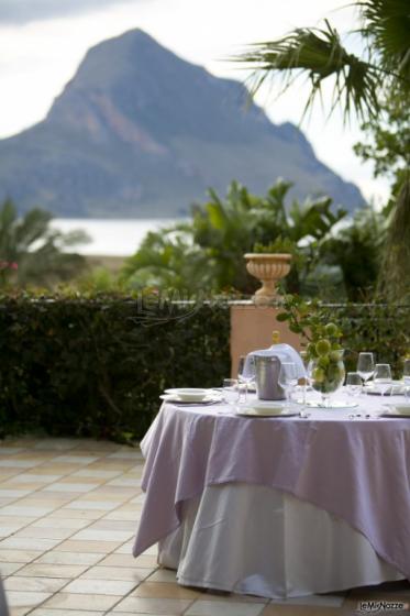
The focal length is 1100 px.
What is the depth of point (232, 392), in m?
5.051
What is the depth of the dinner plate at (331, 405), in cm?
485.4
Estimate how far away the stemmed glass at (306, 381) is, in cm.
481.6
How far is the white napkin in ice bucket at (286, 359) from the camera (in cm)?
508.2
